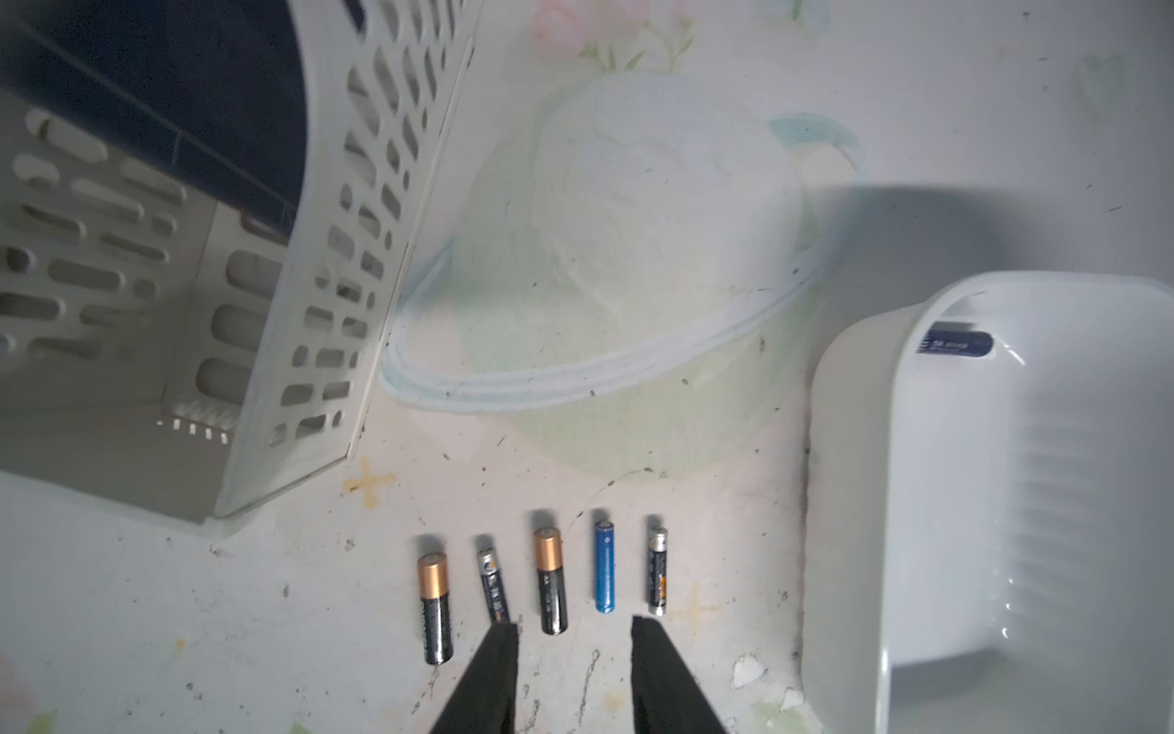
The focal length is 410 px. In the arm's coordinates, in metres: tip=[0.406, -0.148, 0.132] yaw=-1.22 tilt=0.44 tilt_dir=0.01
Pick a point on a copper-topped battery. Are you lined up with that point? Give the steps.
Copper-topped battery: pixel (434, 564)
Spot straight below the gripper: (541, 474)
Gap right in the image ≈ -0.052 m
Gap up in the image ≈ -0.035 m
Image right, in the arm's axes = (cos(yaw), sin(yaw)) = (cos(-1.22), sin(-1.22)) = (0.344, -0.939)
Image up, in the arm's axes = (-sin(yaw), cos(yaw)) = (0.939, 0.344)
Move = gap right * image right + gap up * image up = -0.052 * (0.344, -0.939) + (-0.035) * (0.939, 0.344) = (-0.051, 0.037) m
Target = tip + move = (0.406, -0.148) + (-0.051, 0.037) = (0.355, -0.111) m
Length of the move = sqrt((-0.051)^2 + 0.037^2) = 0.063 m
Lined up (within 0.02 m)? 0.063 >= 0.02, so no
